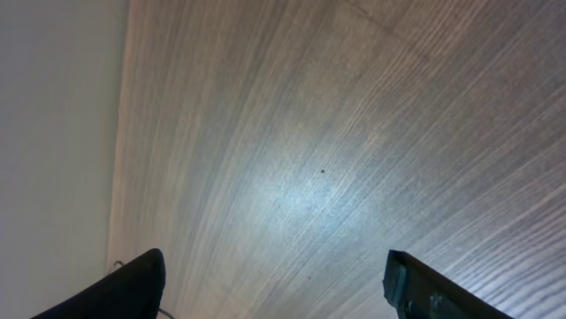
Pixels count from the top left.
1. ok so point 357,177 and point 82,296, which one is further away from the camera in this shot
Point 357,177
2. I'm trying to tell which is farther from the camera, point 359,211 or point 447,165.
Point 359,211
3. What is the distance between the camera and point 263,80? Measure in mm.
315 mm
